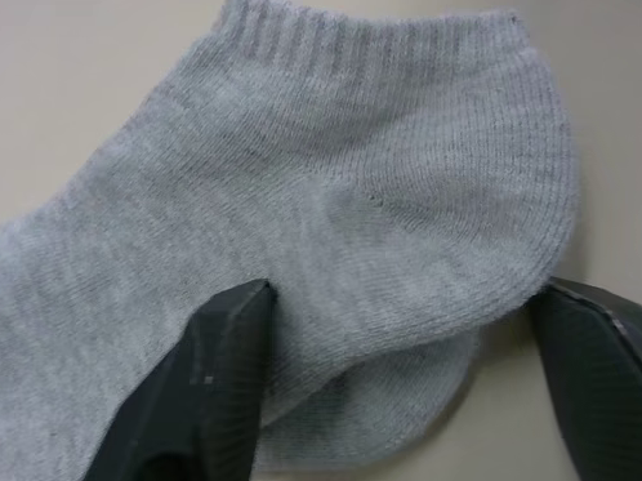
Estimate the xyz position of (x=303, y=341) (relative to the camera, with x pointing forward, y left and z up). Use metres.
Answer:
(0.085, 0.003, -0.017)

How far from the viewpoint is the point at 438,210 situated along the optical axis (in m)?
0.088

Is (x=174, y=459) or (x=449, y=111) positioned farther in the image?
(x=449, y=111)

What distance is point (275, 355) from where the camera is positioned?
0.087m

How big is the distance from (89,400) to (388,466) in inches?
2.28

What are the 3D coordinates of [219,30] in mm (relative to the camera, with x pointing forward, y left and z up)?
(106, 21, 43)

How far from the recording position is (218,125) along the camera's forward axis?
0.100 metres

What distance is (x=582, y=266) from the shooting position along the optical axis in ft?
0.321

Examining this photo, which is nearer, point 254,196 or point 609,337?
point 609,337

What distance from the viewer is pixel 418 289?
8.0 cm

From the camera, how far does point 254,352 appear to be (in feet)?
0.248

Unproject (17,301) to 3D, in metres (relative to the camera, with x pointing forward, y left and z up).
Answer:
(0.104, 0.061, -0.012)

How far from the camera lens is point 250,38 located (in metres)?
0.102

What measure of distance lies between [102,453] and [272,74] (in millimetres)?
73

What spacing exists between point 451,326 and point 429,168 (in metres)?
0.029

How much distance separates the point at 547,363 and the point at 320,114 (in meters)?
0.060

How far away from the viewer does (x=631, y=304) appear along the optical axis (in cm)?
6.8

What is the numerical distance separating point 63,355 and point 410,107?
0.271 ft

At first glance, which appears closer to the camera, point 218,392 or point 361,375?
point 218,392

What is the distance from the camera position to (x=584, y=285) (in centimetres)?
7.5

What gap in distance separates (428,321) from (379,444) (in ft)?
0.083
